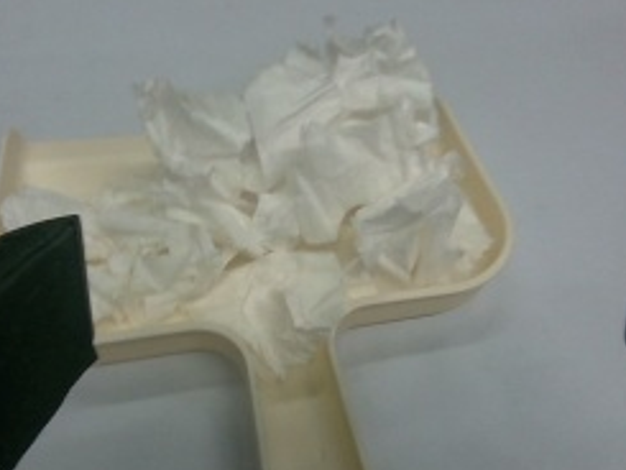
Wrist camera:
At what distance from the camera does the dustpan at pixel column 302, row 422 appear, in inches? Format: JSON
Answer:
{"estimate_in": 6.4}
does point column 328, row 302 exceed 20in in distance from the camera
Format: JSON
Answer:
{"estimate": false}
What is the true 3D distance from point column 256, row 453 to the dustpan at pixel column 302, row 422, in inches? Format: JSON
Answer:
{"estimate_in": 0.6}
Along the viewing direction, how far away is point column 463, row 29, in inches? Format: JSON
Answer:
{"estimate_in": 12.1}
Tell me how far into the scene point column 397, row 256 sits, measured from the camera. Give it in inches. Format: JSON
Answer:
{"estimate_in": 7.3}
